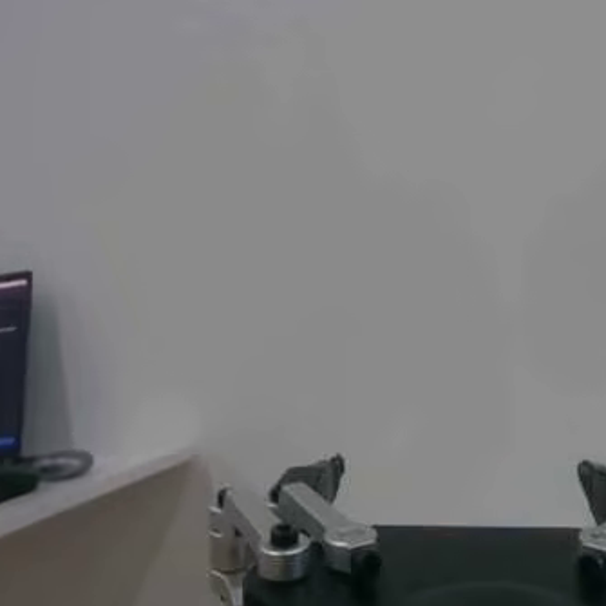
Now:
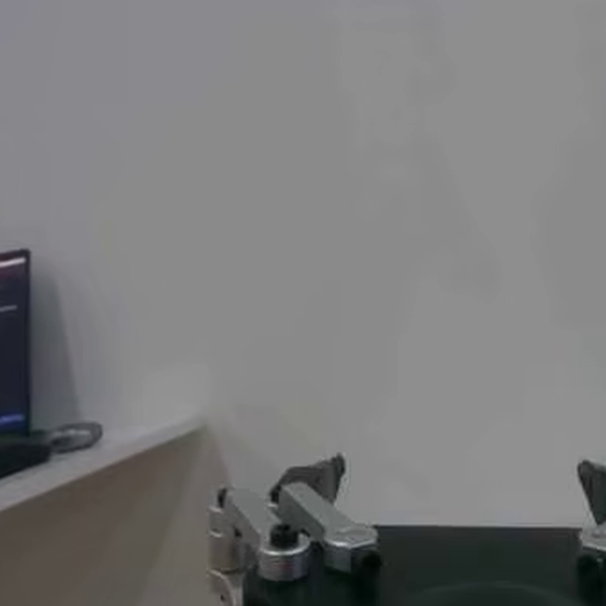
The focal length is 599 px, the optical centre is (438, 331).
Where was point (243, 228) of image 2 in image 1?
[246, 260]
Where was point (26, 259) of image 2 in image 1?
[27, 281]
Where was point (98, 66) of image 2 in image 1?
[112, 94]
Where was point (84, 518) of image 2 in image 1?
[69, 544]
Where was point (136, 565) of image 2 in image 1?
[119, 595]
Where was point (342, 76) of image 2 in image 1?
[352, 116]
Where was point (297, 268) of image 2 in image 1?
[298, 302]
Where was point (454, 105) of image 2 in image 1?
[461, 149]
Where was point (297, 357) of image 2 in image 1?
[293, 391]
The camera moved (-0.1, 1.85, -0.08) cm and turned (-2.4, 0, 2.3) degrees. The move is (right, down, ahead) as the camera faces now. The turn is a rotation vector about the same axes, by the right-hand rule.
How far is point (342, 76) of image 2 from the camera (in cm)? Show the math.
Match in image 1: (352, 116)
Lens distortion: small
With the camera's turn undone = (352, 116) rotated by (2.4, 0, -2.3) degrees = (341, 91)
Disparity in y = 91 - 76 = 15 px
Pixels from centre = 91 - 331 = -240 px
Depth = (focal length * move down - pixels from centre * move ahead) / disparity = (599 * 1.85 - (-240) * (-0.08)) / 15 = (1108.15 - 19.2) / 15 = 1088.95 / 15 = 72.6 cm
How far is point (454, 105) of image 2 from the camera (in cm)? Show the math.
Match in image 1: (461, 149)
Lens distortion: small
With the camera's turn undone = (461, 149) rotated by (2.4, 0, -2.3) degrees = (453, 120)
Disparity in y = 120 - 105 = 15 px
Pixels from centre = 120 - 331 = -211 px
Depth = (focal length * move down - pixels from centre * move ahead) / disparity = (599 * 1.85 - (-211) * (-0.08)) / 15 = (1108.15 - 16.88) / 15 = 1091.27 / 15 = 72.8 cm
